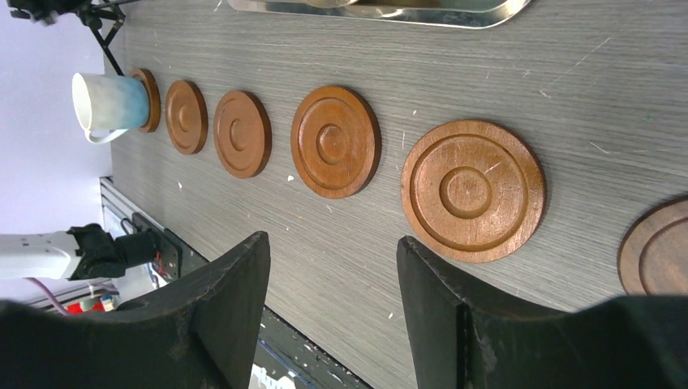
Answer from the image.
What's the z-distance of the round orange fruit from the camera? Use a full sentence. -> This photo doesn't show any round orange fruit.
Give a pixel on the whitish cup, and its distance along the optical axis in inches. -> x=109, y=105, 21.2 in
